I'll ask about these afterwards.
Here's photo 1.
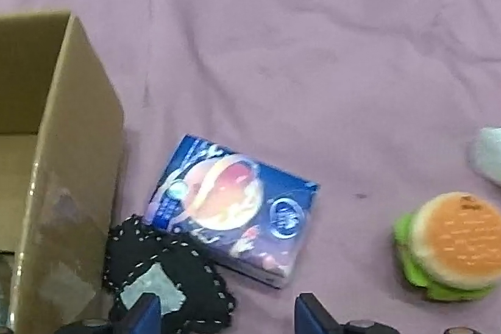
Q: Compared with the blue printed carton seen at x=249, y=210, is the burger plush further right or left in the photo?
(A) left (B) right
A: (B) right
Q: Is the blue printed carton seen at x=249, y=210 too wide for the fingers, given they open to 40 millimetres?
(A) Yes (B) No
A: (A) Yes
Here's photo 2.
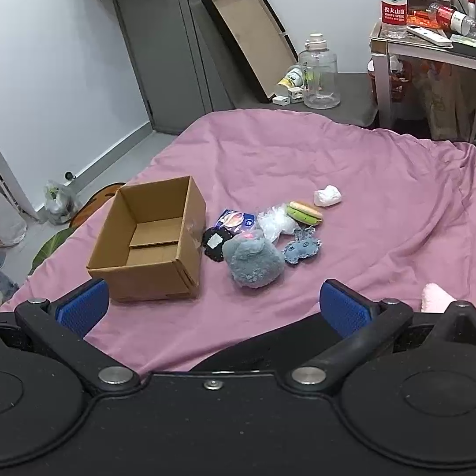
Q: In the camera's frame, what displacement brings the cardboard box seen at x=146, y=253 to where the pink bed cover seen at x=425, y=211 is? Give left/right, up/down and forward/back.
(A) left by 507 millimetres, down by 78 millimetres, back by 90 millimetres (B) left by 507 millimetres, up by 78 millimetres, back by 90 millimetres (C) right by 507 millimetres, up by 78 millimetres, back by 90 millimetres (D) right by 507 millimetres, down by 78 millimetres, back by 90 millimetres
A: (C) right by 507 millimetres, up by 78 millimetres, back by 90 millimetres
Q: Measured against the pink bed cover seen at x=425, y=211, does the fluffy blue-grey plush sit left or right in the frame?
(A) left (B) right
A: (A) left
